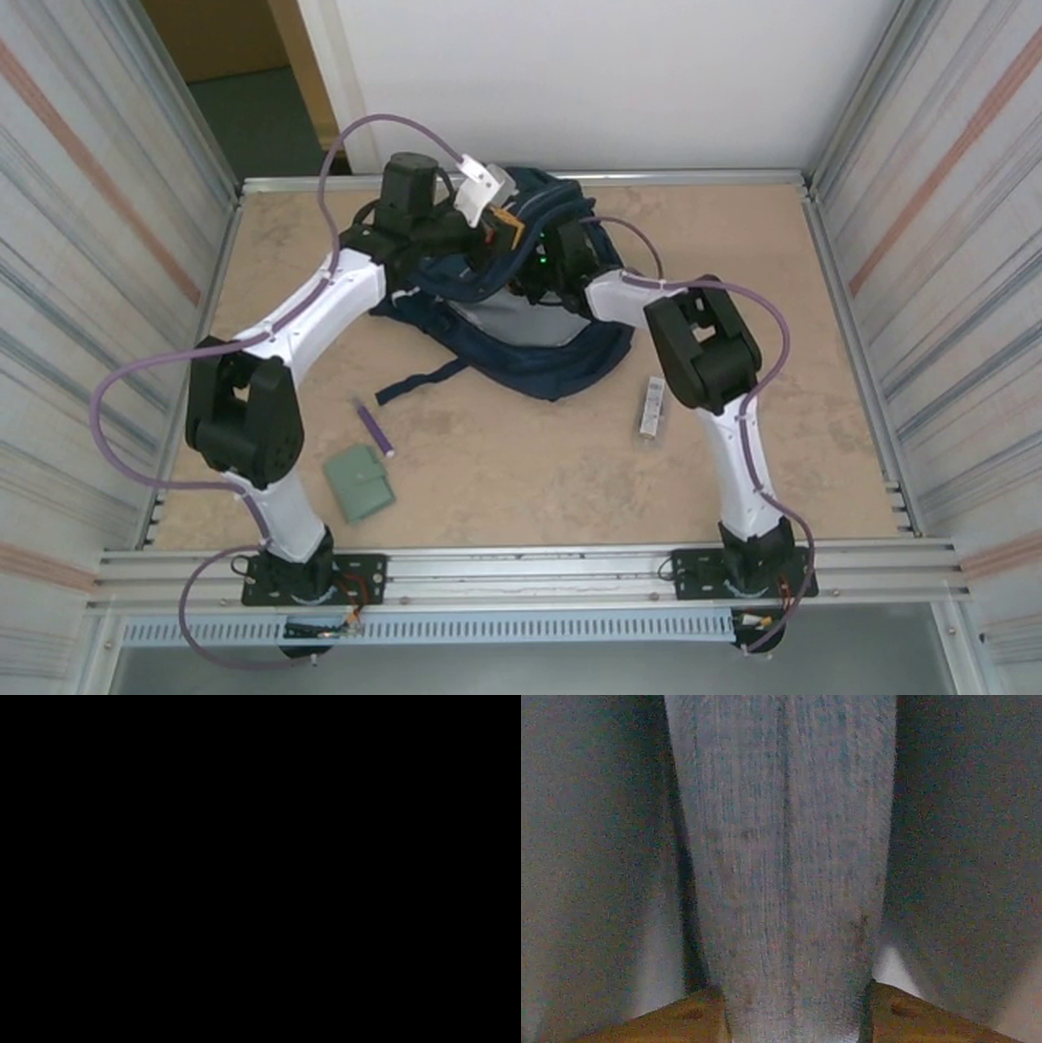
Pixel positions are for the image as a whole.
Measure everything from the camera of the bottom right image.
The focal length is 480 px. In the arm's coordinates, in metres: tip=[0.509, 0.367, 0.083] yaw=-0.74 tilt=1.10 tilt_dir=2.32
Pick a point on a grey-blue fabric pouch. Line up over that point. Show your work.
Grey-blue fabric pouch: pixel (775, 794)
Where the gripper would land: (799, 1011)
Gap right in the image ≈ 0.008 m (as if seen from straight overhead; perspective puts the point's pixel left of the landing spot)
Gap up in the image ≈ 0.048 m
Image right, in the arm's axes = (cos(yaw), sin(yaw)) = (cos(-0.74), sin(-0.74)) = (0.738, -0.674)
Image up, in the arm's axes = (-sin(yaw), cos(yaw)) = (0.674, 0.738)
Move = gap right × image right + gap up × image up = 0.008 × (0.738, -0.674) + 0.048 × (0.674, 0.738) = (0.038, 0.030) m
New position = tip + move = (0.509, 0.367) + (0.038, 0.030) = (0.547, 0.397) m
Distance to move = √(0.038² + 0.030²) = 0.048 m
Lined up before the move (within 0.02 m)? 0.048 ≥ 0.02, so no
